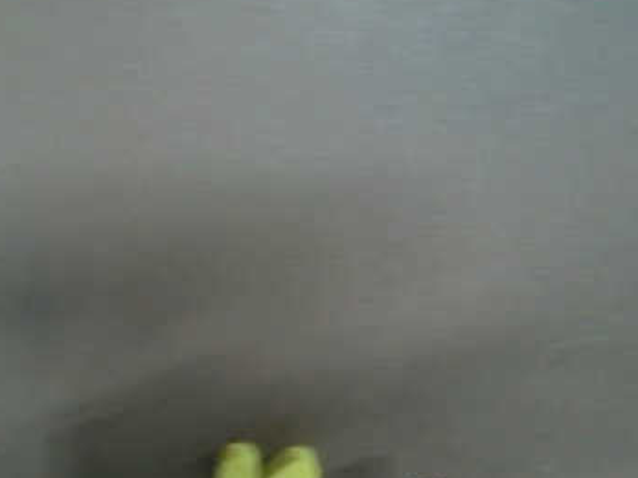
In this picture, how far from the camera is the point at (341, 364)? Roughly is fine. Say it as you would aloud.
sixteen centimetres
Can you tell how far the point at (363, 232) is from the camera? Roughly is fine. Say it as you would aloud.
sixteen centimetres
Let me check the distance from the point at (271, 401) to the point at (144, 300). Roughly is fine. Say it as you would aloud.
four centimetres
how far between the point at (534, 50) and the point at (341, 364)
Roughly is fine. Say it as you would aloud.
eight centimetres
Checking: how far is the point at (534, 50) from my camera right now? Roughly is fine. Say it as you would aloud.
sixteen centimetres
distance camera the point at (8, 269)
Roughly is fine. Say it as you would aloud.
fifteen centimetres
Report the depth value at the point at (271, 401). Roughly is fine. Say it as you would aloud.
sixteen centimetres
